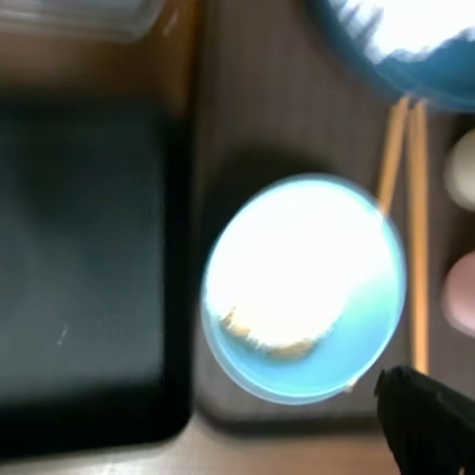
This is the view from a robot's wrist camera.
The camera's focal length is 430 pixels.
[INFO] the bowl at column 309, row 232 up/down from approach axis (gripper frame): 4.9 cm down
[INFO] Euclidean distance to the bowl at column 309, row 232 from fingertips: 21.0 cm
